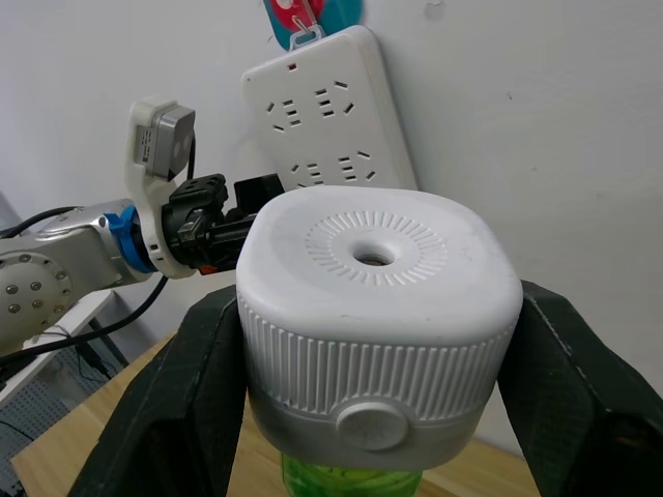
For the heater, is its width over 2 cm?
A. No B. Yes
B
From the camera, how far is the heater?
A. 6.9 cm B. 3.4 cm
A
